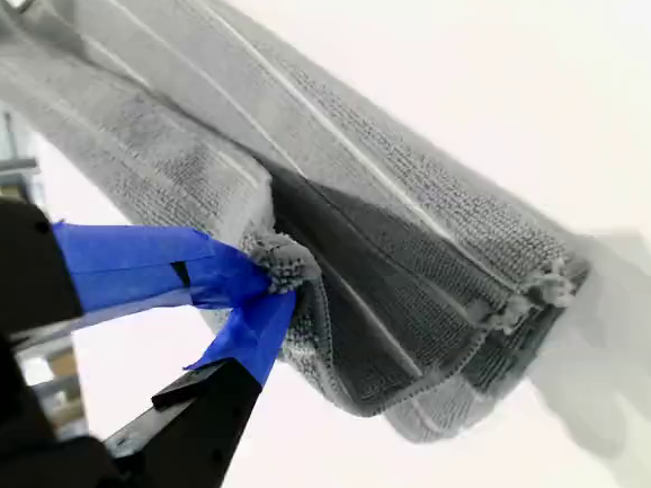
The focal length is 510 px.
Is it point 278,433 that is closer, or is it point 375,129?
point 375,129

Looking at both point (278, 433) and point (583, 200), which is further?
point (278, 433)

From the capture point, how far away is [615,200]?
0.145 m

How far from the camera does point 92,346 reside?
0.506 metres

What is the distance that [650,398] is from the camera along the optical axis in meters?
0.154

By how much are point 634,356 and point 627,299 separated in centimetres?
1.9

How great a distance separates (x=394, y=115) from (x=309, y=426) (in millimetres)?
179

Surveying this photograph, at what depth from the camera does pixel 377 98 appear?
188 millimetres

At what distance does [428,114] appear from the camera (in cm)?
17.6

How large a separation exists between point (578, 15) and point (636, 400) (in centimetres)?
11.5

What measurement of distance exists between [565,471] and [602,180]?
104mm

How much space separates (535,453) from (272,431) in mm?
169

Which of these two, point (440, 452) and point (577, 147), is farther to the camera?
point (440, 452)

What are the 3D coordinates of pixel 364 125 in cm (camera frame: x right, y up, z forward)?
(1.4, 4.2, 18.1)

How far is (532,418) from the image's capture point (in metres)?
0.184

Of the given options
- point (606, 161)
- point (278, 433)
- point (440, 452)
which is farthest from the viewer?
point (278, 433)

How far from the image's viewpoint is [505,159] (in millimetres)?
163

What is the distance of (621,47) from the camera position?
0.132m

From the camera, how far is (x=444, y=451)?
0.217 meters

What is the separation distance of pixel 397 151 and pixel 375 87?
2.9 cm

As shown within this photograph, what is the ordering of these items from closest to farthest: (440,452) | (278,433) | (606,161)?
1. (606,161)
2. (440,452)
3. (278,433)

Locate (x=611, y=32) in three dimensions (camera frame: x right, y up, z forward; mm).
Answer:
(75, 55, 133)

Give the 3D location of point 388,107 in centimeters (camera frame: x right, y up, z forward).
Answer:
(2.3, 5.0, 18.6)
